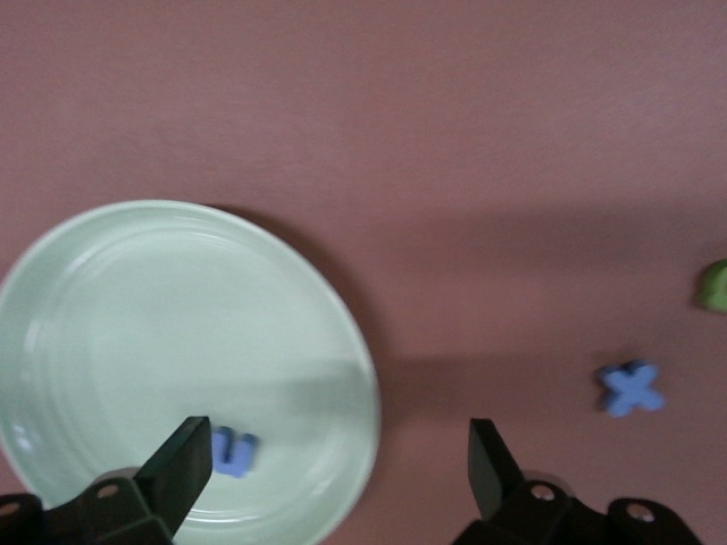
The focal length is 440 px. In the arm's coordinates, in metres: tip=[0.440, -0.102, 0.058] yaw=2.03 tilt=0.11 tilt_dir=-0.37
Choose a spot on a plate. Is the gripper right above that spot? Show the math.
Plate: at (152, 312)
Spot straight below the gripper: (354, 389)
Offset right in the image ≈ -0.107 m
Offset up in the image ≈ 0.035 m
Image right, in the arm's axes = (cos(yaw), sin(yaw)) = (cos(2.03), sin(2.03)) = (-0.443, 0.896)
Image up, in the arm's axes = (-sin(yaw), cos(yaw)) = (-0.896, -0.443)
Move = offset right * image right + offset up * image up = -0.107 * (-0.443, 0.896) + 0.035 * (-0.896, -0.443) = (0.016, -0.111) m
New position = tip + move = (0.440, -0.102) + (0.016, -0.111) = (0.456, -0.213) m
Distance to move = sqrt(0.016^2 + (-0.111)^2) = 0.112 m
Lined up (within 0.02 m)? 0.112 >= 0.02, so no
